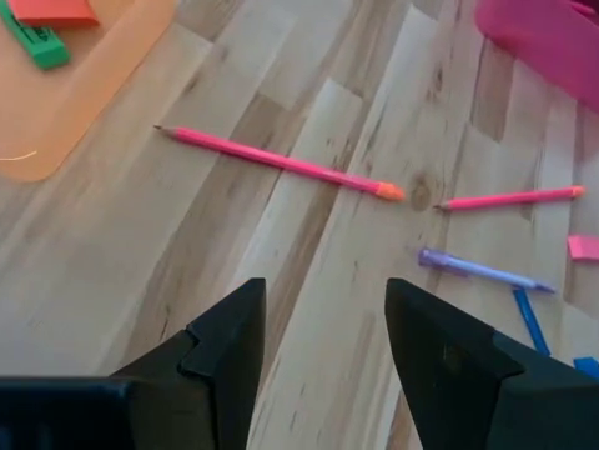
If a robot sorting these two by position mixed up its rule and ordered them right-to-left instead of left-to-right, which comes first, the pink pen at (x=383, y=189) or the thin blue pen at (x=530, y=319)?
the thin blue pen

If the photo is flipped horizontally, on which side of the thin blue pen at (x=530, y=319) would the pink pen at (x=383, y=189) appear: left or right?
right

